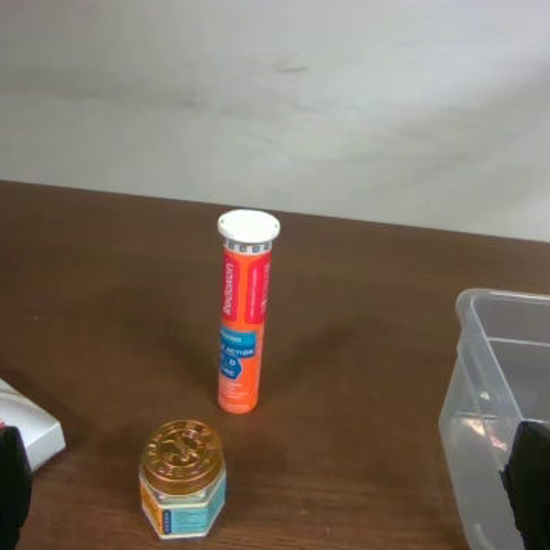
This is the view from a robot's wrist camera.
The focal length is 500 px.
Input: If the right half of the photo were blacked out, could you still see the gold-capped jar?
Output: yes
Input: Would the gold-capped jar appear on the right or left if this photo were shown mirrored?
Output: right
